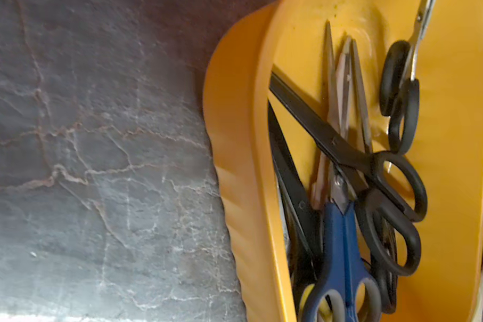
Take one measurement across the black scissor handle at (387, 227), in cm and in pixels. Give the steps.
Actual span: about 5.7 cm
Edge pixels: (373, 189), (405, 276)
Apparent span = sqrt((405 - 373)^2 + (276 - 189)^2) = 93 px
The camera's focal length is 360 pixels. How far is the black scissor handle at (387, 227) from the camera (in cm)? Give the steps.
Depth = focal length * actual span / apparent span = 360 * 5.7 / 93 = 22.1 cm
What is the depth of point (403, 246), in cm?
24.9
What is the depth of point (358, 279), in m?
0.211
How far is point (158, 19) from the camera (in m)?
0.157
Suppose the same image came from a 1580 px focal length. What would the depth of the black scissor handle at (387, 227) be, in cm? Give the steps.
Depth = focal length * actual span / apparent span = 1580 * 5.7 / 93 = 96.8 cm
